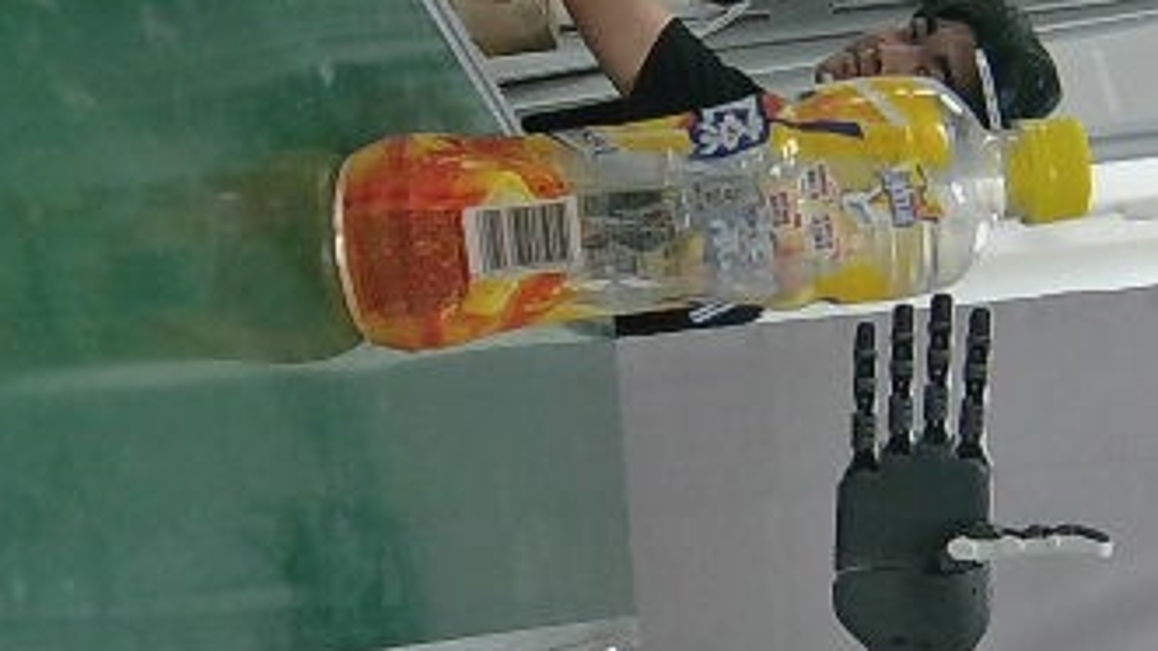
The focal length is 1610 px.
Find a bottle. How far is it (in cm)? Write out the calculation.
Position in the image: (858, 190)
Endpoints: (701, 112), (725, 303)
Size in pixels = sqrt((725 - 701)^2 + (303 - 112)^2) = 193 px
Physical size: about 6.0 cm
Distance = focal length * physical size / size in pixels = 1610 * 6.0 / 193 = 50.1 cm
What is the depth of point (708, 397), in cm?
155.0
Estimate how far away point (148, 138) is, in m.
0.340
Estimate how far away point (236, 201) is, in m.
0.393
